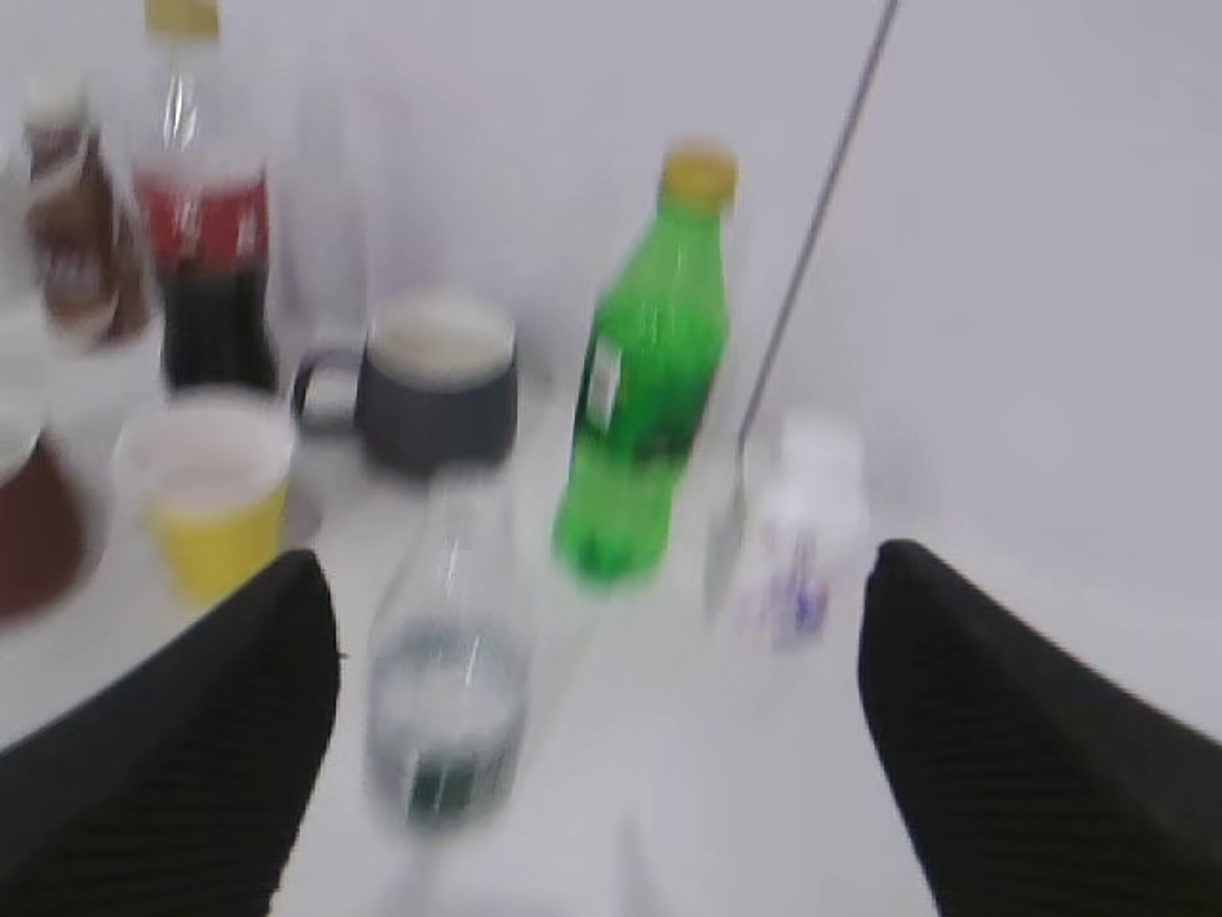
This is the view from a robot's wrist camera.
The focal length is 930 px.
Compared with the dark grey mug, which side edge of the frame is the bright green soda bottle near (659, 333) farther from, left or right? Answer: Left.
If the bright green soda bottle near (659, 333) were moved slightly leftward in the frame, would it get farther from the dark grey mug in the image? Answer: No.
